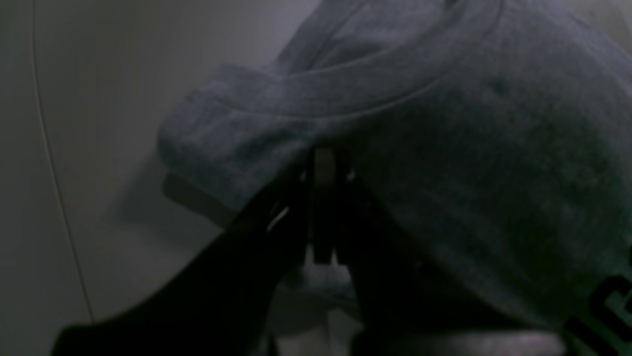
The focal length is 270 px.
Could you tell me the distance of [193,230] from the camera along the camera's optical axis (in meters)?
0.124

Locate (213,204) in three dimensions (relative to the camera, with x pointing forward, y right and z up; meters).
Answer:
(0.127, -0.051, -0.011)

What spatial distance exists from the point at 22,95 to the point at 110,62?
0.043 meters

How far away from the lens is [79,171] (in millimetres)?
124

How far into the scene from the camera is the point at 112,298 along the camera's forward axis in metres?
0.115

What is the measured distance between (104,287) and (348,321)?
0.109 m

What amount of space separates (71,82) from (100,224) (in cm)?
7.3

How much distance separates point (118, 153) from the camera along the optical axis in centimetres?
12.7

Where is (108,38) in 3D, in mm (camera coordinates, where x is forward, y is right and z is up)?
(137, -110, 74)

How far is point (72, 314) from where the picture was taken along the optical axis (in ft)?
0.369

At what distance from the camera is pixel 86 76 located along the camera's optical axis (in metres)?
0.132

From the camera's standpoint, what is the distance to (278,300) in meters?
0.121

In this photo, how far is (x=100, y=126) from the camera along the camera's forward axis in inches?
5.07

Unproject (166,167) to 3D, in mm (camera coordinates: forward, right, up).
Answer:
(128, -74, 6)

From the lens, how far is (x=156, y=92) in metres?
0.135

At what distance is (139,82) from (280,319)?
0.442 feet

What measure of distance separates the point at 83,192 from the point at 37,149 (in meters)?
0.031

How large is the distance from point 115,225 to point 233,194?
0.186ft
